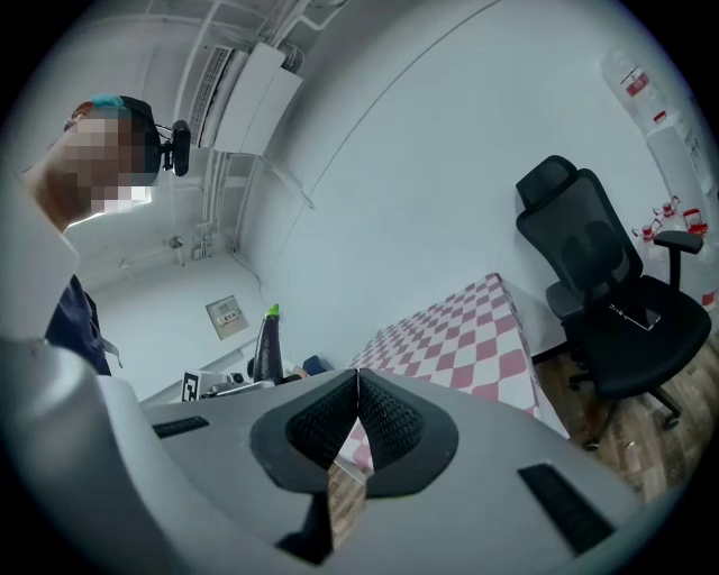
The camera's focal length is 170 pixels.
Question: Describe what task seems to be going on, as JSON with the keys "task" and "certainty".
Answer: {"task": "A person wearing a head-mounted device seems to be operating or setting up a gripper beside a table; the exact task isn't clear", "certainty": "low"}

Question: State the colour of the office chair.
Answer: The office chair is black.

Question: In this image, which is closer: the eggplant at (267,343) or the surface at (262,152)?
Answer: The eggplant at (267,343)

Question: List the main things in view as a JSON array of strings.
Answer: ["gripper", "person wearing a head-mounted device", "office chair", "phone on the chair", "table with a checkered cloth", "eggplant", "large clear bottles", "air conditioning unit", "pipes", "wall panel", "wood-look floor"]

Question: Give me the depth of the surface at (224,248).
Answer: 2.45 meters

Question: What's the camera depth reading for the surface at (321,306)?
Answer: 1.82 meters

